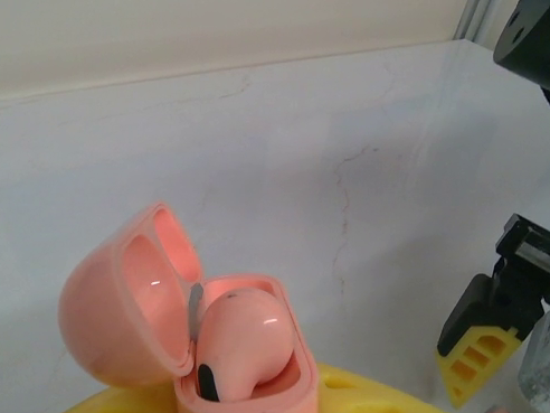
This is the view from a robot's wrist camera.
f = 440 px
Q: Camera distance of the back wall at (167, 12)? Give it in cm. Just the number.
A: 52.2
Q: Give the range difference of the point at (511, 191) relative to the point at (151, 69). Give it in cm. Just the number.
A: -11.4
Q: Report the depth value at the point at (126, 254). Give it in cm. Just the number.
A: 6.7
